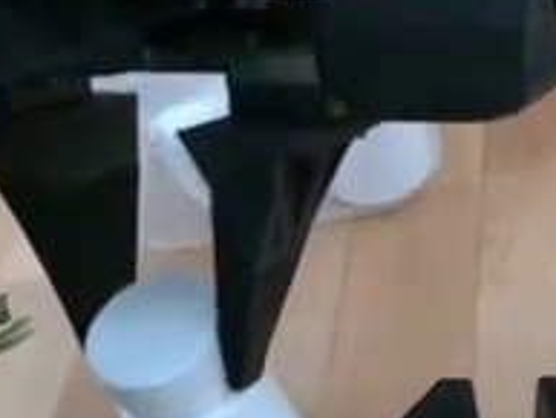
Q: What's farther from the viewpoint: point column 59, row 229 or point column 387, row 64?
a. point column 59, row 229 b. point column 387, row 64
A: a.
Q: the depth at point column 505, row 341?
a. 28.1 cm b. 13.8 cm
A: a.
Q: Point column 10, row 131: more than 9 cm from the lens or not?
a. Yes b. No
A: a.
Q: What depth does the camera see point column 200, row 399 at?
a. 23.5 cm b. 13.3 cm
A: a.
